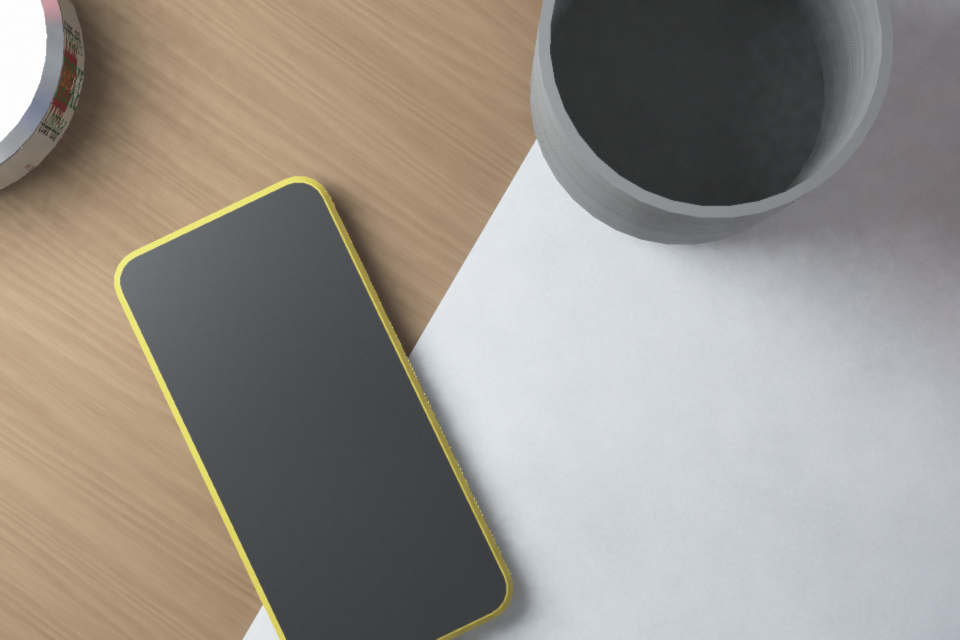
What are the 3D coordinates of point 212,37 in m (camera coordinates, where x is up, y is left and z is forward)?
(0.086, 0.081, 0.539)

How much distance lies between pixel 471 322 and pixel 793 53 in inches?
4.94

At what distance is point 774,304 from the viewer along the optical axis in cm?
53.3

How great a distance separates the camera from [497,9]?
0.539 meters

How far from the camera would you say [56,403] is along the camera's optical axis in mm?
534

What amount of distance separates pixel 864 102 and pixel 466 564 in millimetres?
175

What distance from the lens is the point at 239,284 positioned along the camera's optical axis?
0.525 meters

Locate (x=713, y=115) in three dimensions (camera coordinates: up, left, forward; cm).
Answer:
(6.1, -7.0, 53.2)

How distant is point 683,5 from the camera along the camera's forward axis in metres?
0.533

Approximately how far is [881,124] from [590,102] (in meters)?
0.088

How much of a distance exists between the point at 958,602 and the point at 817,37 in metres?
0.173

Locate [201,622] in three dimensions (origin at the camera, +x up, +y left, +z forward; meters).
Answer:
(-0.090, 0.083, 0.531)

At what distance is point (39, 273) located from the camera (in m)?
0.536

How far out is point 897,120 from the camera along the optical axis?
535 mm

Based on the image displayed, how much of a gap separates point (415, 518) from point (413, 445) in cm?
2.1

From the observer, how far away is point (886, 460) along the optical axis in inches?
20.90

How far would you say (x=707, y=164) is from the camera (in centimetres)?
53.1

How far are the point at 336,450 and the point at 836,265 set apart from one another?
15.9cm
